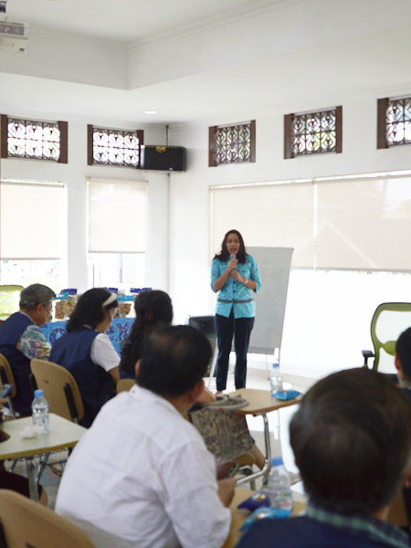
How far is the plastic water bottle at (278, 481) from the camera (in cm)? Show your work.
Opposite edges: (276, 457), (282, 509)
True size ≈ 16.4 cm
Size in the image = √((282 - 276)² + (509 - 457)²) = 52 px
Focal length ≈ 700 px
Depth = focal length × true size / size in the image = 700 × 16.4 / 52 = 220.8 cm
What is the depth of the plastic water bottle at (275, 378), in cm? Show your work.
Opposite edges: (274, 362), (277, 391)
True size ≈ 17.5 cm
Size in the image = √((277 - 274)² + (391 - 362)²) = 29 px
Depth = focal length × true size / size in the image = 700 × 17.5 / 29 = 422.4 cm
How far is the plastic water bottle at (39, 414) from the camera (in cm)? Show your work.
Opposite edges: (39, 389), (41, 433)
True size ≈ 19.2 cm
Size in the image = √((41 - 39)² + (433 - 389)²) = 44 px
Depth = focal length × true size / size in the image = 700 × 19.2 / 44 = 305.5 cm
